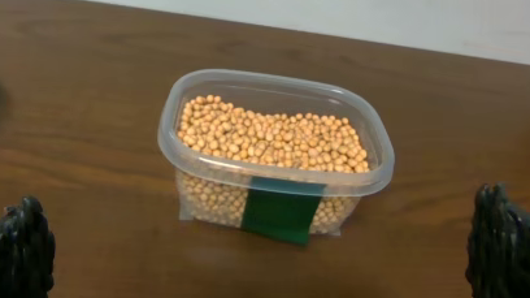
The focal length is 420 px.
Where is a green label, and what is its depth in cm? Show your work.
Location: (277, 217)
Endpoints: (246, 200), (314, 215)
Apparent span = √((314 − 246)² + (215 − 200)²) = 70 px
Actual span ≈ 4.7 cm
Distance = focal length × actual span / apparent span = 420 × 4.7 / 70 = 28.2 cm
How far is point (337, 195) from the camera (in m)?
0.263
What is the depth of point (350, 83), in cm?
52.0
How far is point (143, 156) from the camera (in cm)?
34.9
